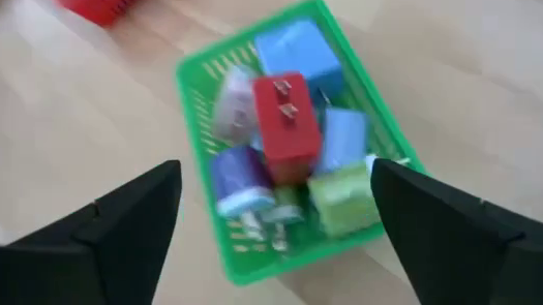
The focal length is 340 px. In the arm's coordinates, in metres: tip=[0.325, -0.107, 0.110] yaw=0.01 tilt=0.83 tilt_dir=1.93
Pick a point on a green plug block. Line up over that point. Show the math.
Green plug block: pixel (340, 190)
Spot straight below the gripper: (313, 201)
Gap right in the image ≈ 0.013 m
Gap up in the image ≈ 0.004 m
Image right, in the arm's axes = (cos(yaw), sin(yaw)) = (cos(0.01), sin(0.01)) = (1.000, 0.010)
Image up, in the arm's axes = (-sin(yaw), cos(yaw)) = (-0.010, 1.000)
Move = gap right · image right + gap up · image up = 0.013 · (1.000, 0.010) + 0.004 · (-0.010, 1.000) = (0.013, 0.004) m
New position = tip + move = (0.325, -0.107) + (0.013, 0.004) = (0.338, -0.103) m
Length of the move = √(0.013² + 0.004²) = 0.014 m
Lined up before the move (within 0.02 m)? 0.014 < 0.02, so yes
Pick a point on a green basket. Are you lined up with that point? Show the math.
Green basket: pixel (253, 263)
Spot straight below the gripper: (313, 201)
Gap right in the image ≈ -0.037 m
Gap up in the image ≈ -0.027 m
Image right, in the arm's axes = (cos(yaw), sin(yaw)) = (cos(0.01), sin(0.01)) = (1.000, 0.010)
Image up, in the arm's axes = (-sin(yaw), cos(yaw)) = (-0.010, 1.000)
Move = gap right · image right + gap up · image up = -0.037 · (1.000, 0.010) + (-0.027) · (-0.010, 1.000) = (-0.037, -0.027) m
New position = tip + move = (0.325, -0.107) + (-0.037, -0.027) = (0.288, -0.134) m
Length of the move = √((-0.037)² + (-0.027)²) = 0.046 m
Lined up (within 0.02 m)? 0.046 ≥ 0.02, so no
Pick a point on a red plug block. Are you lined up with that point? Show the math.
Red plug block: pixel (290, 133)
Spot straight below the gripper: (313, 201)
Gap right in the image ≈ -0.007 m
Gap up in the image ≈ 0.030 m
Image right, in the arm's axes = (cos(yaw), sin(yaw)) = (cos(0.01), sin(0.01)) = (1.000, 0.010)
Image up, in the arm's axes = (-sin(yaw), cos(yaw)) = (-0.010, 1.000)
Move = gap right · image right + gap up · image up = -0.007 · (1.000, 0.010) + 0.030 · (-0.010, 1.000) = (-0.007, 0.030) m
New position = tip + move = (0.325, -0.107) + (-0.007, 0.030) = (0.318, -0.077) m
Length of the move = √((-0.007)² + 0.030²) = 0.031 m
Lined up (within 0.02 m)? 0.031 ≥ 0.02, so no
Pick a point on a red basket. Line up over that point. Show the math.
Red basket: pixel (99, 3)
Spot straight below the gripper: (313, 201)
Gap right in the image ≈ -0.209 m
Gap up in the image ≈ 0.214 m
Image right, in the arm's axes = (cos(yaw), sin(yaw)) = (cos(0.01), sin(0.01)) = (1.000, 0.010)
Image up, in the arm's axes = (-sin(yaw), cos(yaw)) = (-0.010, 1.000)
Move = gap right · image right + gap up · image up = -0.209 · (1.000, 0.010) + 0.214 · (-0.010, 1.000) = (-0.211, 0.212) m
New position = tip + move = (0.325, -0.107) + (-0.211, 0.212) = (0.114, 0.105) m
Length of the move = √((-0.211)² + 0.212²) = 0.299 m
Lined up before the move (within 0.02 m)? 0.299 ≥ 0.02, so no
